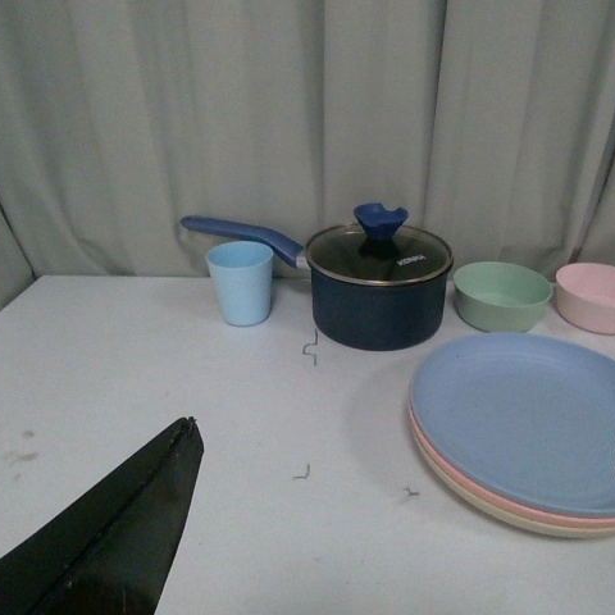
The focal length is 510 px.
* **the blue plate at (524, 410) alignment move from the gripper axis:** right by 15.3 centimetres and down by 24.7 centimetres
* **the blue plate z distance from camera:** 47.8 centimetres
